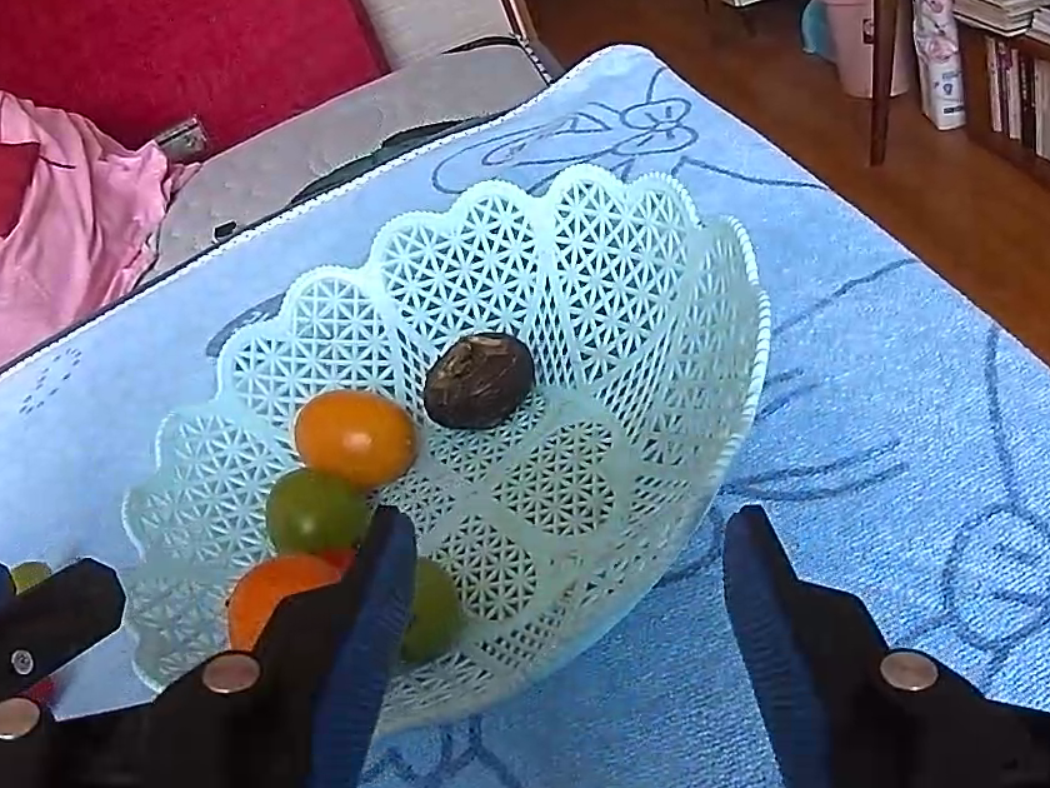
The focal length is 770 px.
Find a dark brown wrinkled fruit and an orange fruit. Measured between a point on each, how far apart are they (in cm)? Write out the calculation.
Dark brown wrinkled fruit: at (478, 385), depth ~ 25.8 cm
Orange fruit: at (359, 437), depth ~ 25.2 cm
Offset across the image ~ 4.4 cm
Depth offset = 25.8 - 25.2 = 0.6 cm
Straight-line distance = sqrt(offset across the image**2 + depth offset**2) = sqrt(4.4**2 + 0.6**2) = 4.4 cm
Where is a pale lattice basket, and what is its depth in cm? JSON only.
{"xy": [554, 515], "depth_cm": 22.7}
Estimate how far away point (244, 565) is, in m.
0.23
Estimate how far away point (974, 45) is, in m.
1.49
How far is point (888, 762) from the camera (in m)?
0.07
